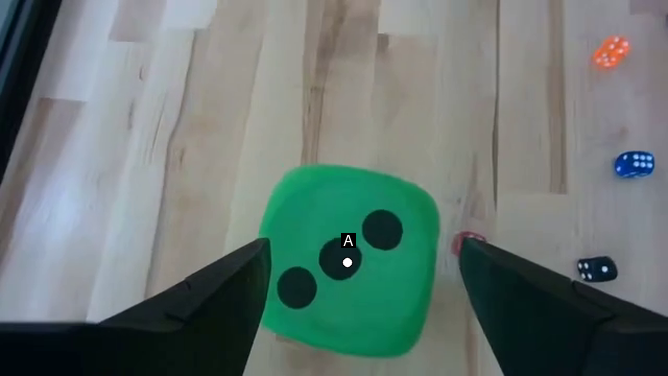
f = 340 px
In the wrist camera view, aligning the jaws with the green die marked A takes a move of one centimetre left and two centimetres down.
